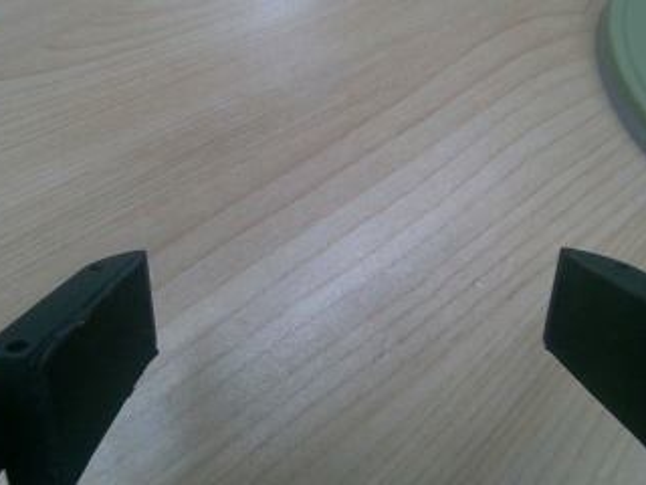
point (473, 162) depth (cm) = 15.3
depth reading for point (638, 81) (cm) = 16.1
camera-to-point (624, 251) distance (cm) = 14.3
